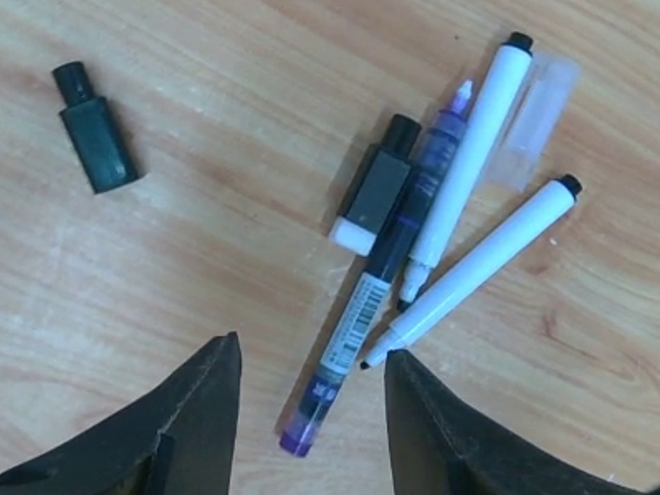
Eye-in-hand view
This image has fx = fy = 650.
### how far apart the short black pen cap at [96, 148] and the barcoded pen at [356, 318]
3.3 inches

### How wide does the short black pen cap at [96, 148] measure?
0.5 inches

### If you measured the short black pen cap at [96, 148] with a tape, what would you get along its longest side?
1.3 inches

